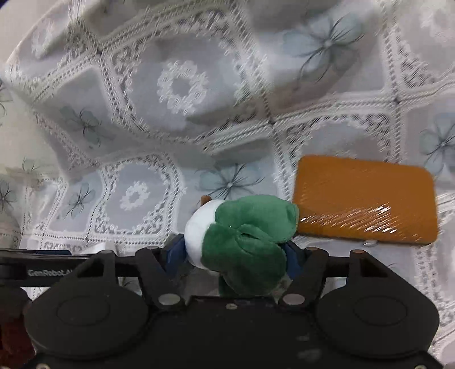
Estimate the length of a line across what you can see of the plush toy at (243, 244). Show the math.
Actual size: about 5.4 cm
Edge pixels: (184, 240), (280, 247)
Size in the image = sqrt((280 - 184)^2 + (247 - 240)^2) = 96 px
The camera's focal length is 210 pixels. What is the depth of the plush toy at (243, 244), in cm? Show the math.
Depth = focal length * actual size / size in the image = 210 * 5.4 / 96 = 11.8 cm
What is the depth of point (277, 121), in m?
0.181
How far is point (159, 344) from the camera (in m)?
0.038
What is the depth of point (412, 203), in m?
0.140
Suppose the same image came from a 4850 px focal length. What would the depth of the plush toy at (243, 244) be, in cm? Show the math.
Depth = focal length * actual size / size in the image = 4850 * 5.4 / 96 = 272.8 cm
